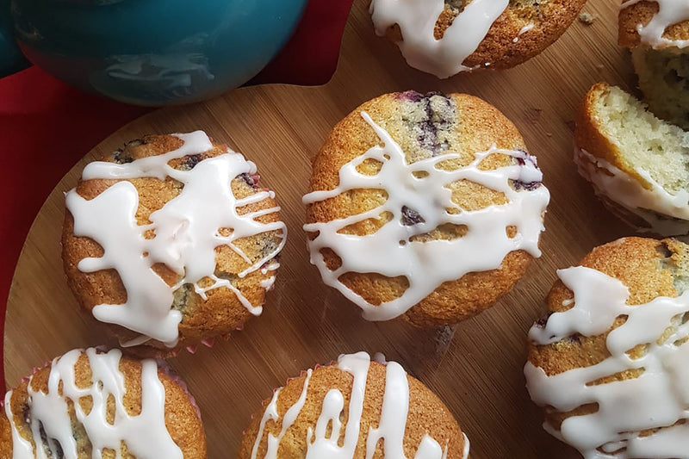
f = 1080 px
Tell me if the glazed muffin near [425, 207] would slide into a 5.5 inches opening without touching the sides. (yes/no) yes
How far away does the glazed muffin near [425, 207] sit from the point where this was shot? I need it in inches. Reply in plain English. As far as I can tell, the glazed muffin near [425, 207] is 12.7 inches from the camera.
